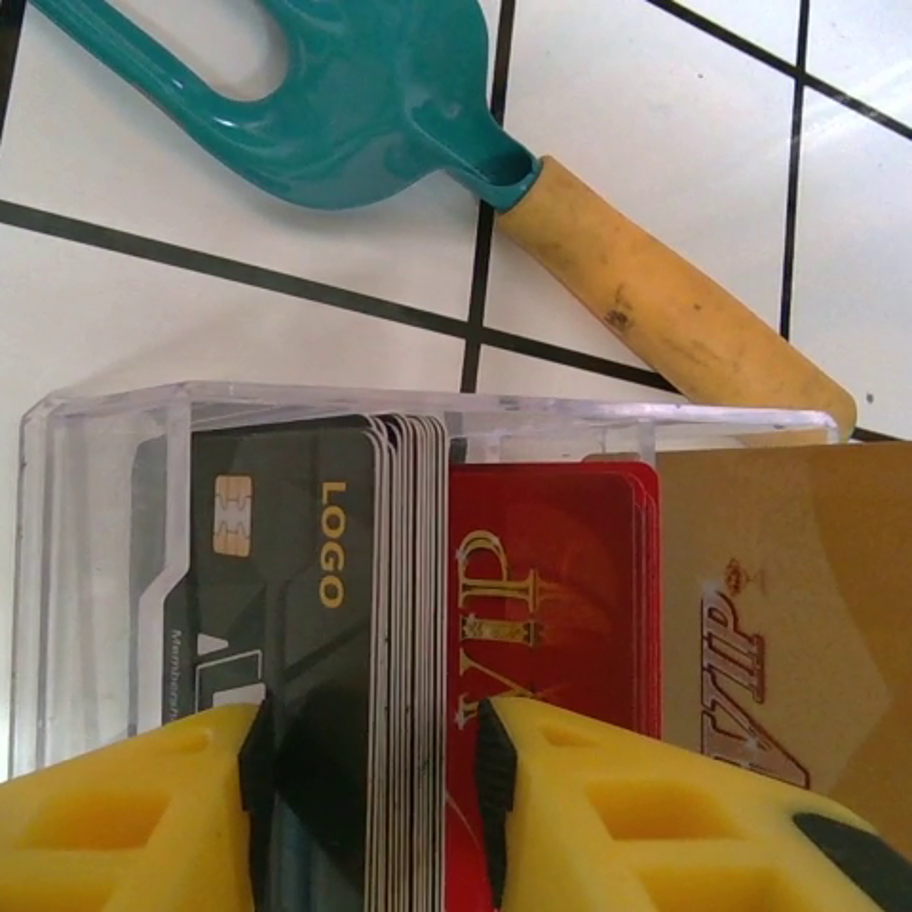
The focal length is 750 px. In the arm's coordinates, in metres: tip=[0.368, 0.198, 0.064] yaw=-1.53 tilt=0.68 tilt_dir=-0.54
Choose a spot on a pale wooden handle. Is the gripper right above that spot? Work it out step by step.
Pale wooden handle: at (671, 314)
Spot straight below the gripper: (377, 741)
Error right in the picture ≈ 0.088 m
Error up in the picture ≈ 0.071 m
Picture right, in the arm's axes = (cos(yaw), sin(yaw)) = (cos(-1.53), sin(-1.53)) = (0.041, -0.999)
Picture up, in the arm's axes = (-sin(yaw), cos(yaw)) = (0.999, 0.041)
Move = error right * picture right + error up * picture up = 0.088 * (0.041, -0.999) + 0.071 * (0.999, 0.041) = (0.075, -0.085) m
Target = tip + move = (0.368, 0.198) + (0.075, -0.085) = (0.443, 0.113) m
Length of the move = sqrt(0.075^2 + (-0.085)^2) = 0.113 m
Lined up (within 0.02 m)? 0.113 >= 0.02, so no
